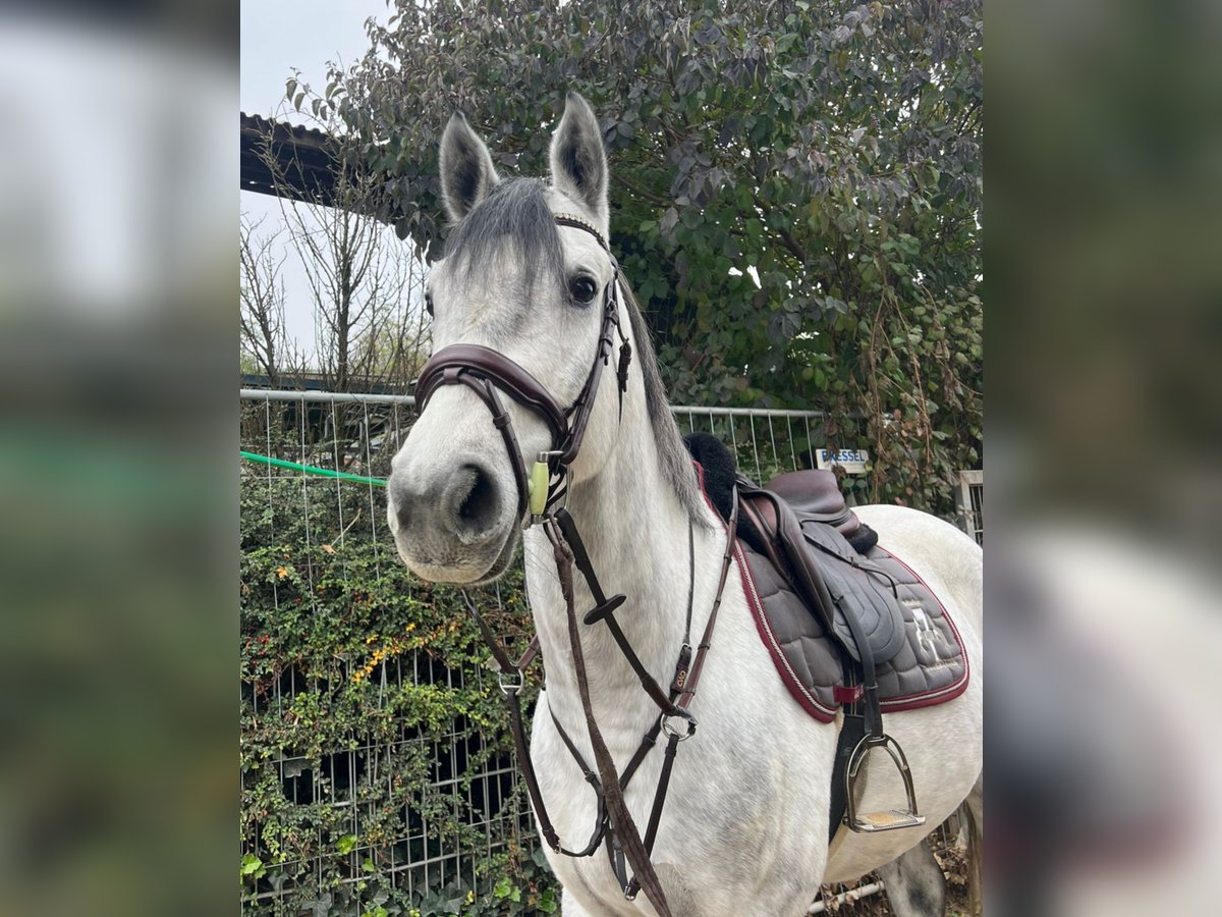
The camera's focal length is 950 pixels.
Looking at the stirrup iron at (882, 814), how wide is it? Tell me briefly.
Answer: It's about 10 centimetres across.
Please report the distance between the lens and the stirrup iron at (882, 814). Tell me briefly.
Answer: 144 centimetres, roughly.
